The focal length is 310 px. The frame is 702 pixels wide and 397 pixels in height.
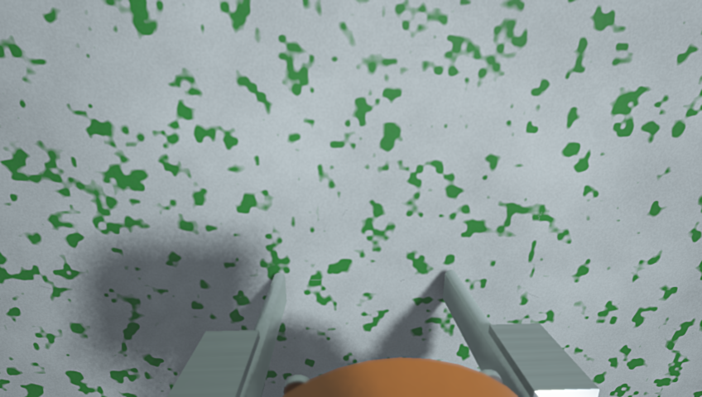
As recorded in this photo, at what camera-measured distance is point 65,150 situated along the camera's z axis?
10.2 cm

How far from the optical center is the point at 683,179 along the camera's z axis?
111 mm

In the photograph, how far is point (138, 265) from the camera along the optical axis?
116 mm

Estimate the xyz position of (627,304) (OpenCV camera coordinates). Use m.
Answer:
(0.116, 0.044, 0.127)

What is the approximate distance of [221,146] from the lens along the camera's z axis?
0.103 metres

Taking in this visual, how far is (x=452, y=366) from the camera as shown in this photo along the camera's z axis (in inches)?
1.92

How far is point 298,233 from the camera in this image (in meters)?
0.114

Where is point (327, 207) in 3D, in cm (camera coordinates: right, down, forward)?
(-0.9, 0.3, 11.1)

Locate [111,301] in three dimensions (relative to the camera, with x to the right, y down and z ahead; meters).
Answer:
(-0.094, 0.041, 0.120)

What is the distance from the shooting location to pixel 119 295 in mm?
119

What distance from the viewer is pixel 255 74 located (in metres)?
0.096

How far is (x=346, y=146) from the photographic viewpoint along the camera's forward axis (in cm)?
10.4
